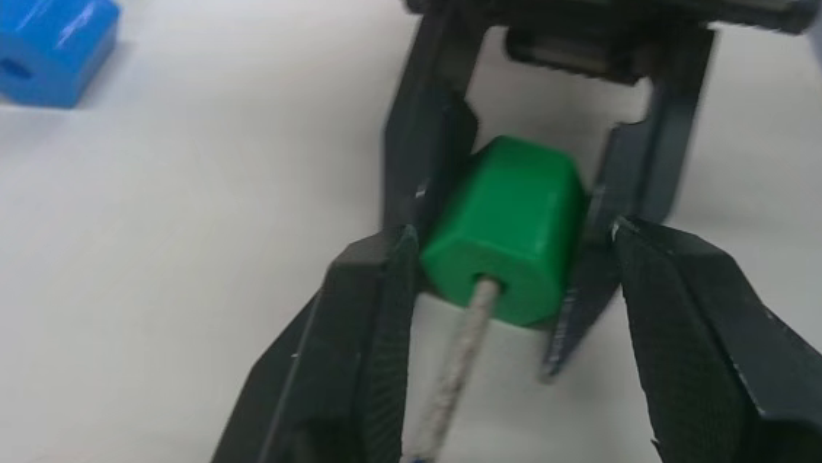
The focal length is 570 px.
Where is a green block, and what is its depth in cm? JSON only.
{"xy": [509, 224], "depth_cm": 10.2}
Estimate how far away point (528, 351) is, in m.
0.111
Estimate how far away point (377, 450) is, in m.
0.062
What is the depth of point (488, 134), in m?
0.140
